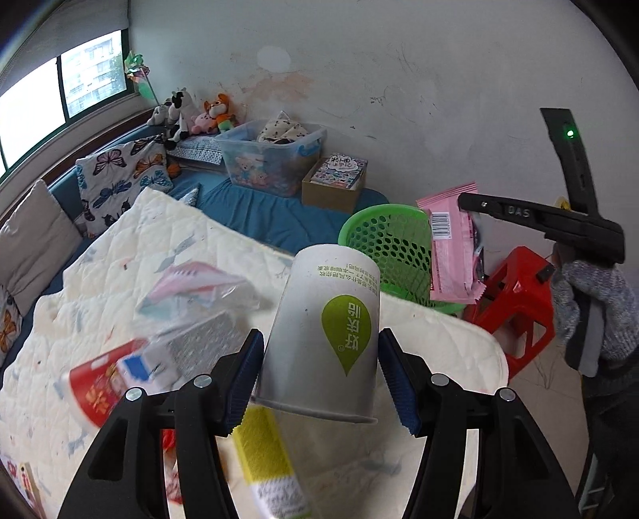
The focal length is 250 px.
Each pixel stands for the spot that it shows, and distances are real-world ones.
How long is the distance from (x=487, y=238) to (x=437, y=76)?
2.330 ft

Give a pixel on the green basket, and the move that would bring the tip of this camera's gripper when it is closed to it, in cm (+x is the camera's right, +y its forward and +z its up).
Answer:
[393,248], offset (17.6, 42.4, 9.0)

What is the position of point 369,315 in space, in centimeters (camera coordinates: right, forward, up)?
(2.3, 10.8, -1.9)

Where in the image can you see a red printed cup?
[104,391]

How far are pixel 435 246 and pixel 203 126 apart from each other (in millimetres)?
1390

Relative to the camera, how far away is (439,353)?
0.244 metres

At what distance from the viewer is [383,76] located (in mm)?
682

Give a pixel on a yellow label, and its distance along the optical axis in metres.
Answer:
(267, 467), 0.130 metres

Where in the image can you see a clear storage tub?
(276, 156)

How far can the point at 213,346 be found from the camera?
182mm

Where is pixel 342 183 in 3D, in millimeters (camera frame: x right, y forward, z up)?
(95, 912, 342)

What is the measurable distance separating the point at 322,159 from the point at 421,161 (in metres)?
0.431

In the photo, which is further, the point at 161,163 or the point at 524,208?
the point at 161,163

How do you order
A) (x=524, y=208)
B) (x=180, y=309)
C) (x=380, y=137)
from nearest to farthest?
(x=524, y=208)
(x=180, y=309)
(x=380, y=137)

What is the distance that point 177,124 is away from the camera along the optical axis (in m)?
1.120

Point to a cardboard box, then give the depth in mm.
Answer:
[333, 184], 920 mm

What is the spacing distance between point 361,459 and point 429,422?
16.6 cm

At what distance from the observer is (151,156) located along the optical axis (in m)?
1.074

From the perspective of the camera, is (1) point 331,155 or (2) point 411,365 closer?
(2) point 411,365

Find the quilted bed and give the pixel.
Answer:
(100, 288)

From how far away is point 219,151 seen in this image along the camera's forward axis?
3.454 feet

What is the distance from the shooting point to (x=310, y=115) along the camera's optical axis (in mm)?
948

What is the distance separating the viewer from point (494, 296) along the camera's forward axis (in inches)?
35.76
